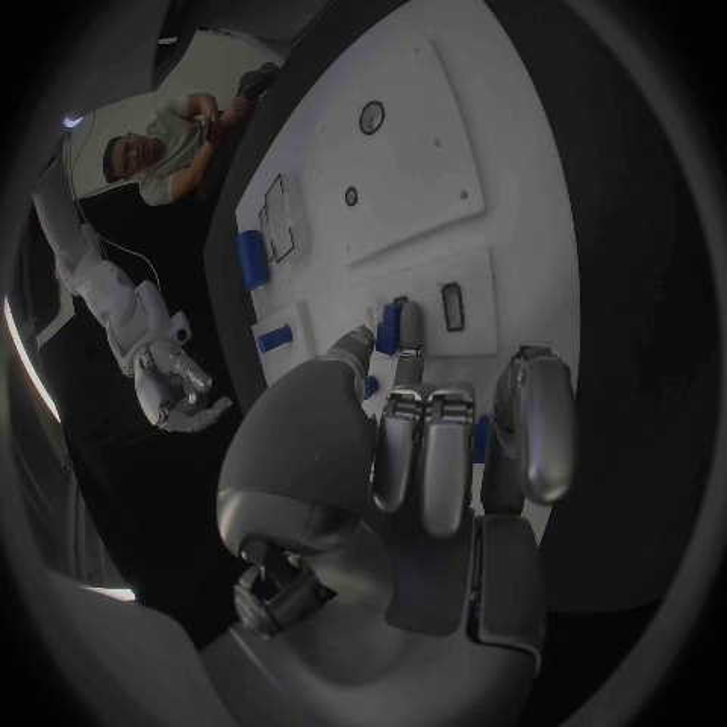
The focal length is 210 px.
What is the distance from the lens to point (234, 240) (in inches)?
12.12

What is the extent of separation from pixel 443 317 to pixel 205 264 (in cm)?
67.6

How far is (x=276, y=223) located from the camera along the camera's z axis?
0.187 meters

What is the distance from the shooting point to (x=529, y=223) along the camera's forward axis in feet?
0.269

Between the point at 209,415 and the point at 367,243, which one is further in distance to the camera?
the point at 209,415

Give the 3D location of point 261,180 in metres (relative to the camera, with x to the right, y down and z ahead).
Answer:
(-0.140, -0.196, 0.210)

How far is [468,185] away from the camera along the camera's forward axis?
0.295 feet

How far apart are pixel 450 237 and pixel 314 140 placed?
152 mm

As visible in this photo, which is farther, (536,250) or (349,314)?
(349,314)

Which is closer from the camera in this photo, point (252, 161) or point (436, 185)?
point (436, 185)

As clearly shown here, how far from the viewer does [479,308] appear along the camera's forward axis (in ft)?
0.354

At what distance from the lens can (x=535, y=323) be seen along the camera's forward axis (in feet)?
0.313

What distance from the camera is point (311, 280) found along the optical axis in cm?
20.1

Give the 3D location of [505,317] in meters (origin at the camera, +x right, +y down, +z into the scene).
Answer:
(0.084, -0.023, 0.106)

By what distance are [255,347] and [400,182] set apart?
33.9 centimetres

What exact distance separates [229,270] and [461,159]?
1.421 ft

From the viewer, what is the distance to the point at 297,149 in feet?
0.530

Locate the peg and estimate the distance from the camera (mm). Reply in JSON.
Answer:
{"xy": [394, 324], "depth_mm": 128}
